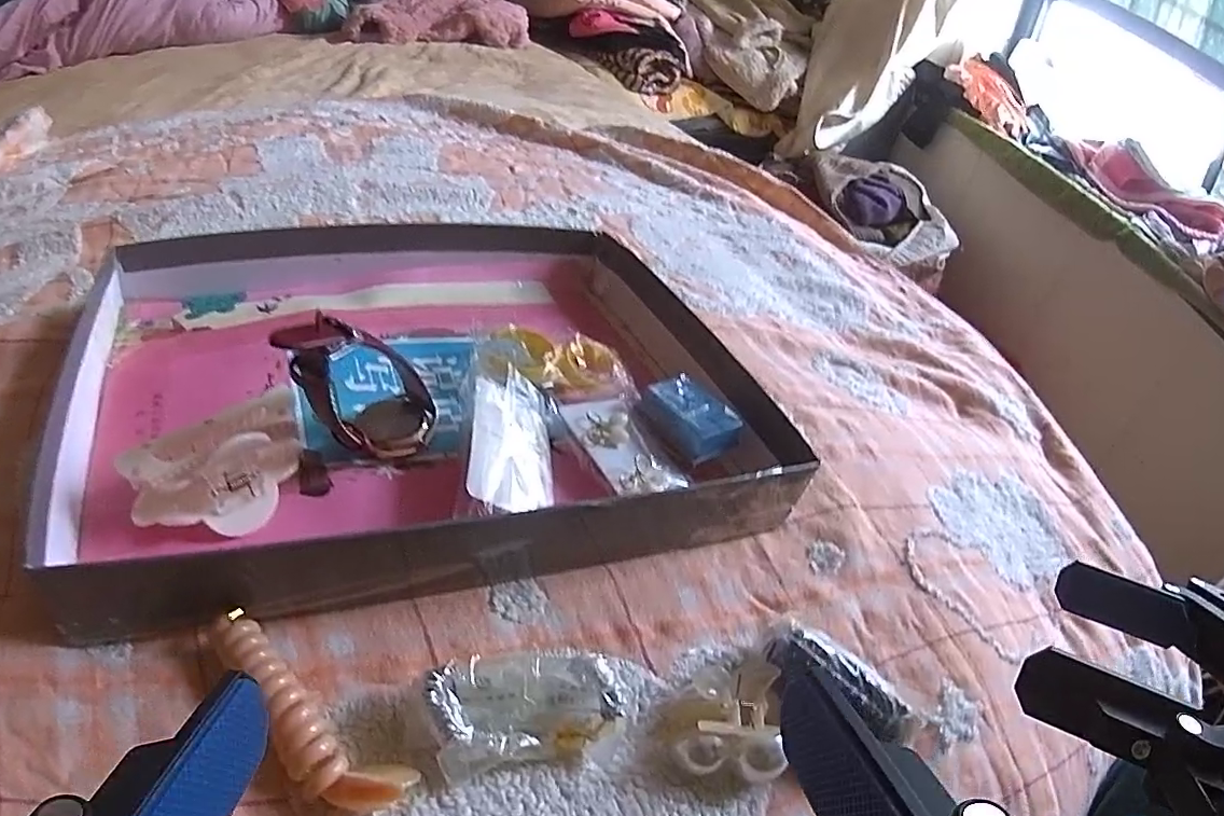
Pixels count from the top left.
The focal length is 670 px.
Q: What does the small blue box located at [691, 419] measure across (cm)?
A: 4.4
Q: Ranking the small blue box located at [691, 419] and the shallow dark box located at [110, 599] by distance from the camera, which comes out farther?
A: small blue box
